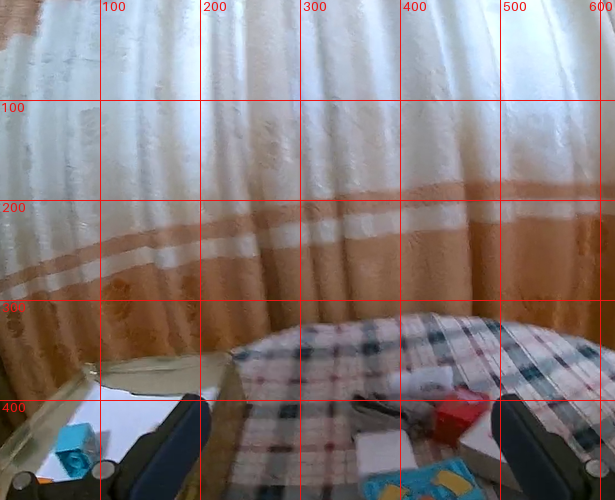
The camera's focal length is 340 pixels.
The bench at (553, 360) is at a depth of 269mm.
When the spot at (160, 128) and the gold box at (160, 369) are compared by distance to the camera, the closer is the gold box at (160, 369).
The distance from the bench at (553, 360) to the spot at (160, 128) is 623mm.
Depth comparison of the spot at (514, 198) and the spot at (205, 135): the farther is the spot at (205, 135).
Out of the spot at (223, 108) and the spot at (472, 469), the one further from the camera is the spot at (223, 108).
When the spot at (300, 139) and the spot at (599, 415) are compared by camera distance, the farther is the spot at (300, 139).
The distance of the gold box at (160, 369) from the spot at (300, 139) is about 364mm.
